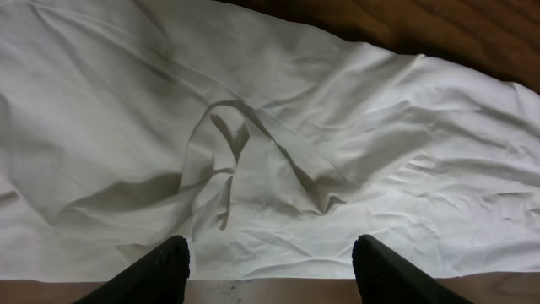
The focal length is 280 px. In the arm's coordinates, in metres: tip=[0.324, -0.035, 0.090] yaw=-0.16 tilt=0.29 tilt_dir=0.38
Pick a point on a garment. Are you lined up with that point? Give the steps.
Garment: pixel (245, 133)
Going straight down, the gripper lands at: (235, 160)
Gap right in the image ~ 0.007 m
Gap up in the image ~ 0.017 m
Image right, in the arm's axes = (cos(yaw), sin(yaw)) = (cos(-0.16), sin(-0.16)) = (0.987, -0.159)
Image up, in the arm's axes = (-sin(yaw), cos(yaw)) = (0.159, 0.987)
Move = gap right * image right + gap up * image up = 0.007 * (0.987, -0.159) + 0.017 * (0.159, 0.987) = (0.010, 0.016) m
New position = tip + move = (0.324, -0.035) + (0.010, 0.016) = (0.334, -0.019) m
Distance to move = sqrt(0.010**2 + 0.016**2) = 0.019 m
Lined up (within 0.02 m)? 0.019 < 0.02, so yes
